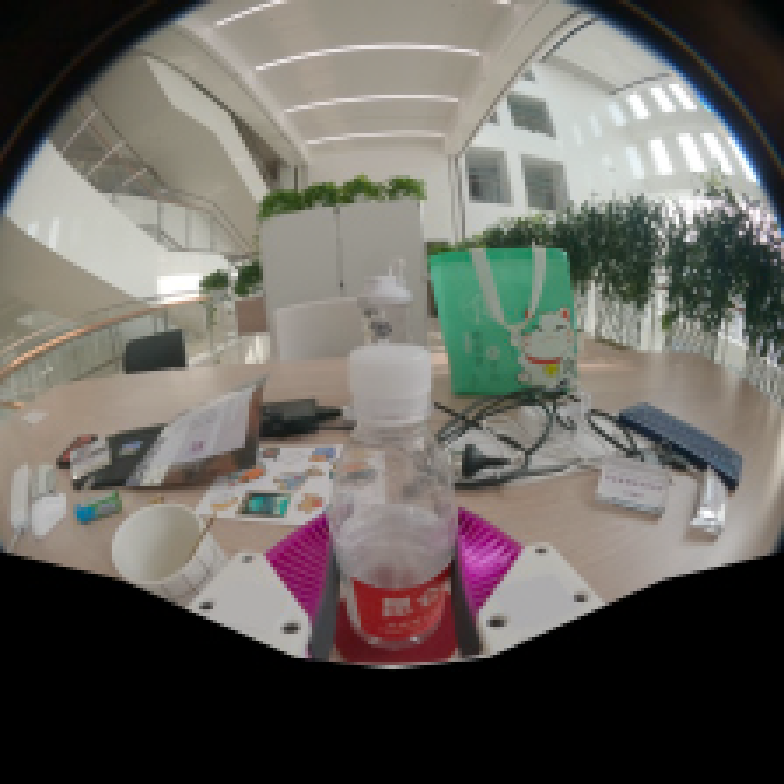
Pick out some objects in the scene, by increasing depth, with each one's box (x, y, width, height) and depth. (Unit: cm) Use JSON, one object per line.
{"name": "white name card", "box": [595, 458, 73, 56], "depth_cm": 24.2}
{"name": "black cable", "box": [584, 410, 60, 48], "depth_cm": 30.0}
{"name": "sticker sheet", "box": [196, 444, 144, 81], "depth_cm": 31.4}
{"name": "black power adapter", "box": [259, 399, 81, 39], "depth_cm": 43.0}
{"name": "green tote bag", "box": [427, 248, 151, 148], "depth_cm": 46.2}
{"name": "white chair", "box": [273, 298, 91, 62], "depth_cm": 91.0}
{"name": "black chair", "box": [122, 329, 67, 45], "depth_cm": 117.9}
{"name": "green plant", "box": [259, 189, 45, 31], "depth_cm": 235.5}
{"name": "green plant", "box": [340, 175, 45, 28], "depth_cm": 238.7}
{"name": "green plant", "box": [301, 182, 39, 24], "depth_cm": 239.4}
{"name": "green plant", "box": [385, 175, 42, 25], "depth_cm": 240.1}
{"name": "green plant", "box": [200, 270, 31, 56], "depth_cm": 258.3}
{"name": "green plant", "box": [234, 259, 28, 39], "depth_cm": 266.9}

